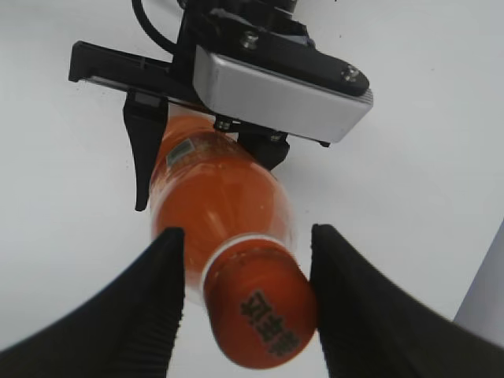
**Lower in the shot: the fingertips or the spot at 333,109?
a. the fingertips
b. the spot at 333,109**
a

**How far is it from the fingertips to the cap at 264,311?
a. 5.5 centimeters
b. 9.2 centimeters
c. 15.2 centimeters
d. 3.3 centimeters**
d

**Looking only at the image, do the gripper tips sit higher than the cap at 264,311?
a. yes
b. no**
a

